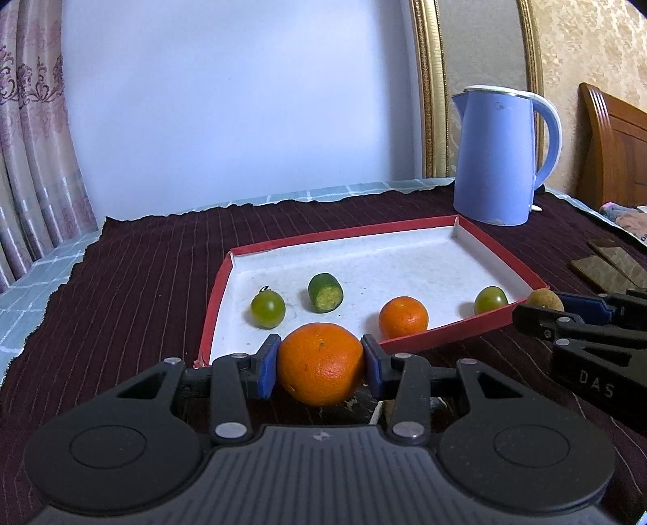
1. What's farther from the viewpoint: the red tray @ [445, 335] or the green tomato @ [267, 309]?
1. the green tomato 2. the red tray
1. the green tomato
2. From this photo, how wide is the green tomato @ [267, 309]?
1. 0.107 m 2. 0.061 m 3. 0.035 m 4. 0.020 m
3. 0.035 m
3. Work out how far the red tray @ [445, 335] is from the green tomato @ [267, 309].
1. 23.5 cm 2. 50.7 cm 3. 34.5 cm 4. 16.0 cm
4. 16.0 cm
